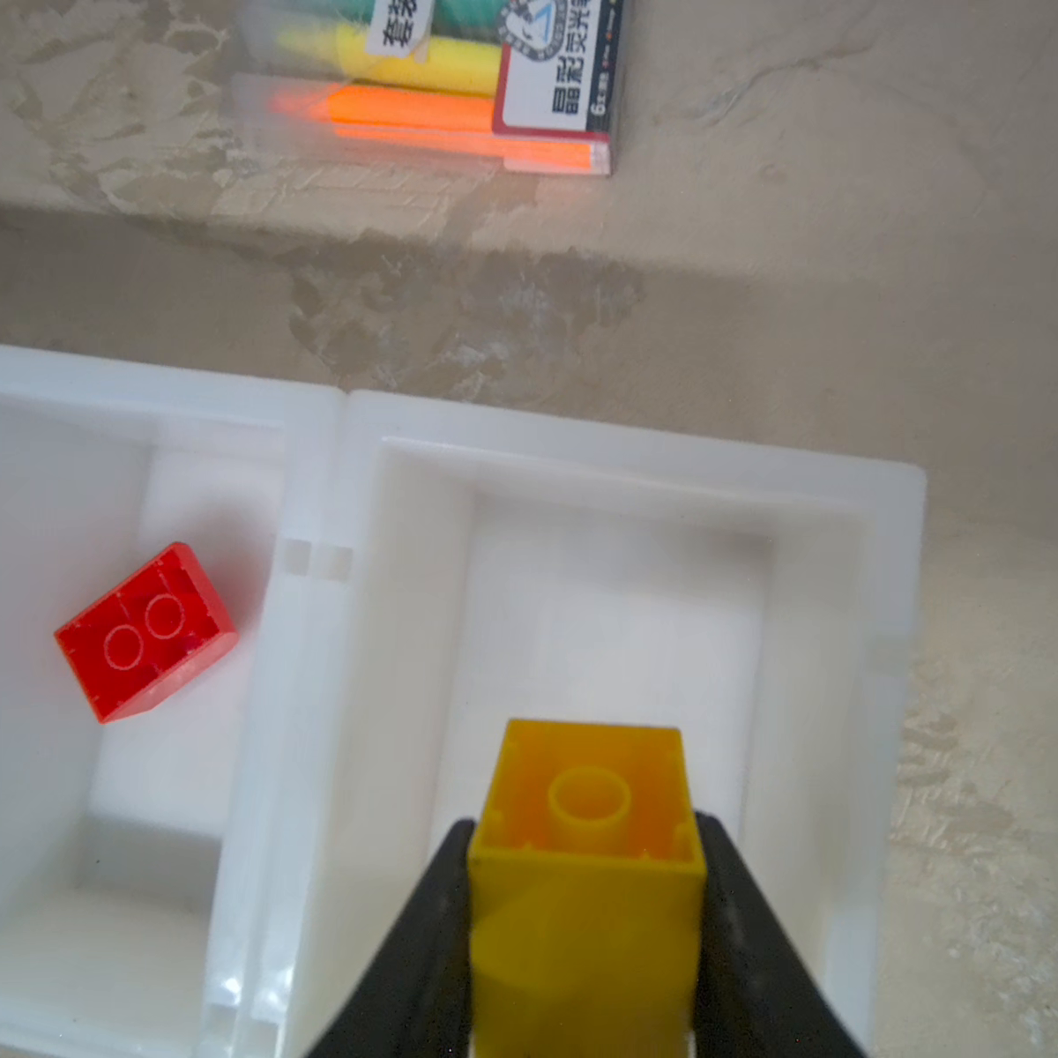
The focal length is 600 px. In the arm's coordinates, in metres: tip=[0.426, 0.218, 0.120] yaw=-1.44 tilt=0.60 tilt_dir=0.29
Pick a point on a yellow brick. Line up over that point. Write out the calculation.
Yellow brick: at (586, 915)
Going straight down, the gripper lands at: (578, 862)
Offset right in the picture ≈ 0.003 m
Offset up in the picture ≈ 0.004 m
Picture right, in the arm's axes = (cos(yaw), sin(yaw)) = (cos(-1.44), sin(-1.44)) = (0.130, -0.991)
Picture up, in the arm's axes = (-sin(yaw), cos(yaw)) = (0.991, 0.130)
Move = offset right · picture right + offset up · picture up = 0.003 · (0.130, -0.991) + 0.004 · (0.991, 0.130) = (0.004, -0.002) m
New position = tip + move = (0.426, 0.218) + (0.004, -0.002) = (0.430, 0.216) m
Distance to move = √(0.004² + (-0.002)²) = 0.004 m
Lined up already (within 0.02 m)? 0.004 < 0.02, so yes
